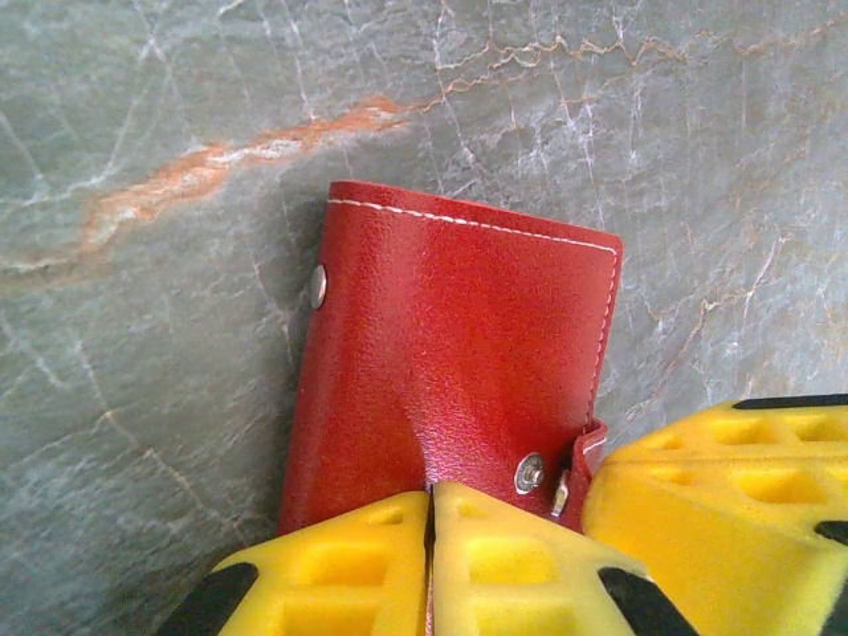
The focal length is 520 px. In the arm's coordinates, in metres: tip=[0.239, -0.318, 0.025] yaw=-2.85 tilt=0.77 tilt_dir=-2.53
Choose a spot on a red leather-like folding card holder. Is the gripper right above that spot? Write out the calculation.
Red leather-like folding card holder: pixel (452, 358)
Where the gripper would land: (376, 482)
Offset right in the picture ~ 0.005 m
Offset up in the picture ~ 0.029 m
Picture right, in the arm's axes = (cos(yaw), sin(yaw)) = (cos(-2.85), sin(-2.85)) = (-0.958, -0.287)
Picture up, in the arm's axes = (-sin(yaw), cos(yaw)) = (0.287, -0.958)
Move = offset right * picture right + offset up * picture up = 0.005 * (-0.958, -0.287) + 0.029 * (0.287, -0.958) = (0.004, -0.029) m
Target = tip + move = (0.239, -0.318) + (0.004, -0.029) = (0.243, -0.347) m
Length of the move = sqrt(0.004**2 + (-0.029)**2) = 0.029 m
Lined up (within 0.02 m)? 0.029 >= 0.02, so no
